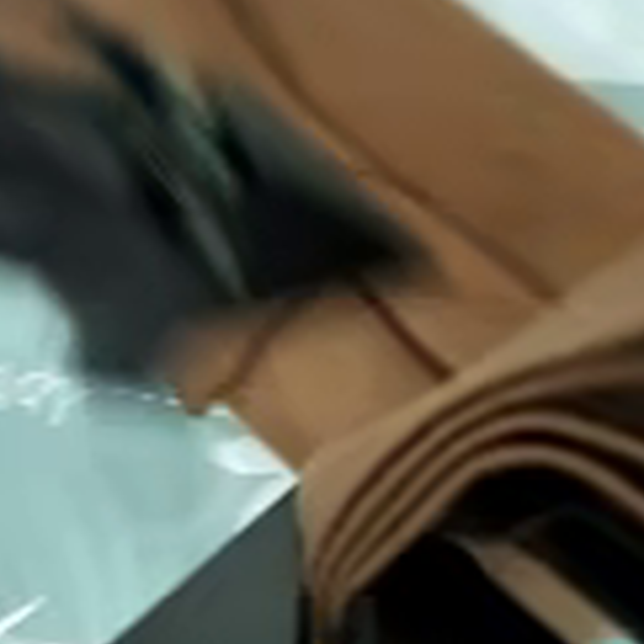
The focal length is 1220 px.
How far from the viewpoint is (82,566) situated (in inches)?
19.97

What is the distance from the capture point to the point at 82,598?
0.510 m

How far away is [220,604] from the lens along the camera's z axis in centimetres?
14.6

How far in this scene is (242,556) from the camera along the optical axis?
0.528 ft

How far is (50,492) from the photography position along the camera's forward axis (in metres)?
0.510

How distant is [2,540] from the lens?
0.526 metres

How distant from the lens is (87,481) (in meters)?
0.499
